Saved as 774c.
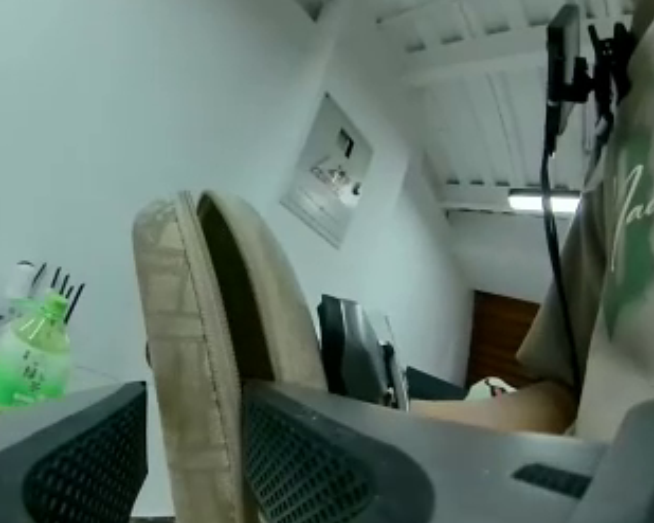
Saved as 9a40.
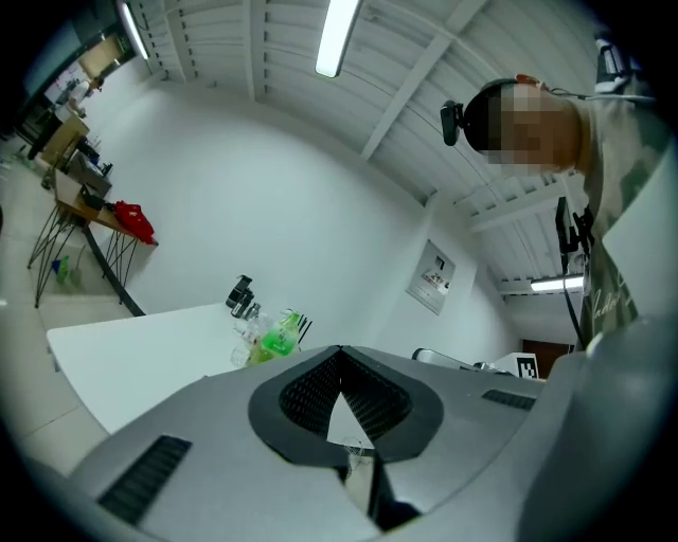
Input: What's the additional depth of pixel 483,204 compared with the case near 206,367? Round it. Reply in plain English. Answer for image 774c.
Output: Depth difference is 9 ft.
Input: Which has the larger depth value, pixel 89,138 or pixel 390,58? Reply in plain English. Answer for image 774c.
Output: Probably pixel 390,58.
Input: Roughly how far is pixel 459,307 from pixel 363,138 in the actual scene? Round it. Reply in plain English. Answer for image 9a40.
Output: About 7 ft apart.
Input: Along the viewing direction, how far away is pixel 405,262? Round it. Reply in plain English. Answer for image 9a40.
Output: 5 ft.
